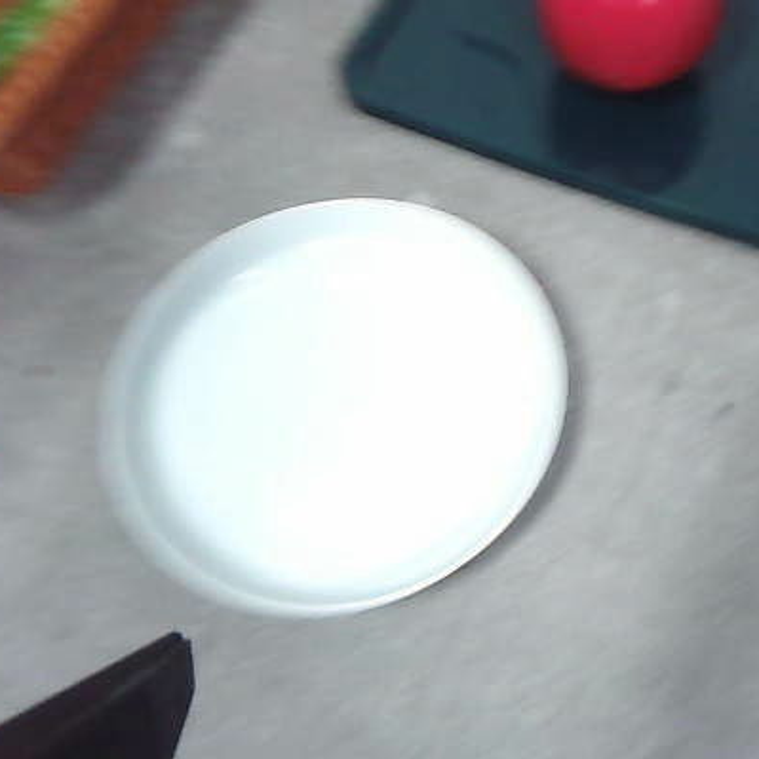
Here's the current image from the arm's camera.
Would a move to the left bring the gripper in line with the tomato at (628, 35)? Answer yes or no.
No.

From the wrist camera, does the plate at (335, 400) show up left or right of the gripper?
Left.

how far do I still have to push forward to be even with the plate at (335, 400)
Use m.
0.241 m.

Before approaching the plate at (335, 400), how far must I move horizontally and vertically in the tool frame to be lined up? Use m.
Left by 0.072 m; down by 0.038 m.

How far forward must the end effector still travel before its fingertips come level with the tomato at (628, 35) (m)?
0.293 m.

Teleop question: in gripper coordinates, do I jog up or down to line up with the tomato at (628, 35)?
Up.

